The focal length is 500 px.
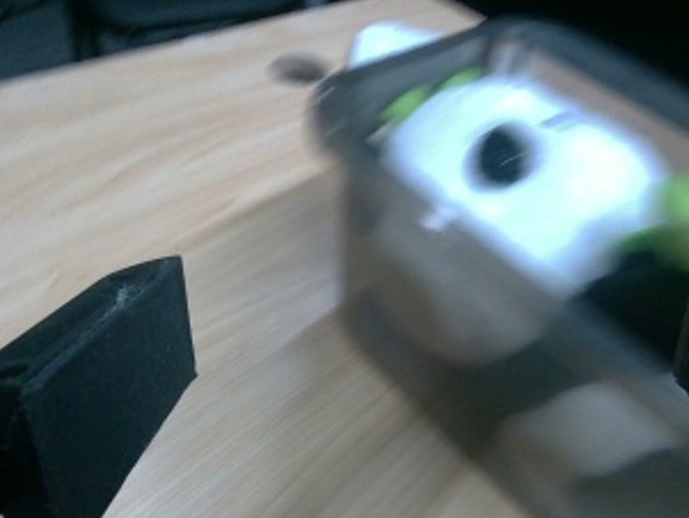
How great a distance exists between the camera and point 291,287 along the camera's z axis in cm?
28.3

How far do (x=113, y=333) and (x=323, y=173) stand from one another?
0.29m

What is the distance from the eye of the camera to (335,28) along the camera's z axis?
0.50 m

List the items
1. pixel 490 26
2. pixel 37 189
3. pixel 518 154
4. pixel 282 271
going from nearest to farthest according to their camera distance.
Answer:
1. pixel 518 154
2. pixel 490 26
3. pixel 282 271
4. pixel 37 189

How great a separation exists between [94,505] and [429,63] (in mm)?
200

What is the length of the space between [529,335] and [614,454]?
1.90 inches

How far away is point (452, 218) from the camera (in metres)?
0.15

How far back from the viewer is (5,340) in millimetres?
246

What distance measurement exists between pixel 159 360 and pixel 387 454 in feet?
0.55

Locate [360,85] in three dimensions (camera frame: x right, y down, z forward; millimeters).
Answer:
(7, -68, 197)

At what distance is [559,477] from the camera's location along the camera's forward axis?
0.18 m

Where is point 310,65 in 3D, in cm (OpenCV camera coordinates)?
(-2.9, -17.1, 44.4)

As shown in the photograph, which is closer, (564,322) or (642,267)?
(564,322)

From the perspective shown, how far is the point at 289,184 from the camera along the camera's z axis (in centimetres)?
33.9

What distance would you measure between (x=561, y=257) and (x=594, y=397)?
4.7 cm

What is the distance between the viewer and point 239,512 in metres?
0.20

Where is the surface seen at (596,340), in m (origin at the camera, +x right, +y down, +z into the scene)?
(0.071, 0.023, 0.133)

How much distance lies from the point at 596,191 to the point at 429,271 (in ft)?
0.22

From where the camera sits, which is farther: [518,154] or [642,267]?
[518,154]

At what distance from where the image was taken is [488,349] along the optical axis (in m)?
0.18

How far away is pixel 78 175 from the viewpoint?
0.32m

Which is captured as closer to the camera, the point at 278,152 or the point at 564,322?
the point at 564,322

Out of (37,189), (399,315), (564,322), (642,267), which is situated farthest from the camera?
(37,189)
